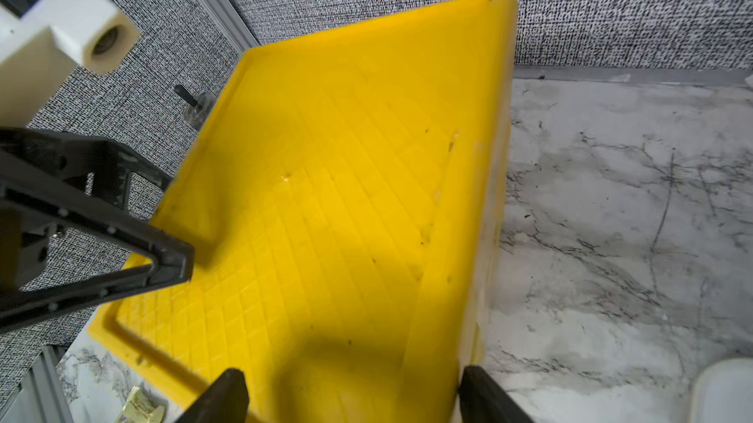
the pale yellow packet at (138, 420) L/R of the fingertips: left
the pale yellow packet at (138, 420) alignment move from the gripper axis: 282mm left, 298mm down
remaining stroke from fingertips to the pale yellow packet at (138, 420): 165mm
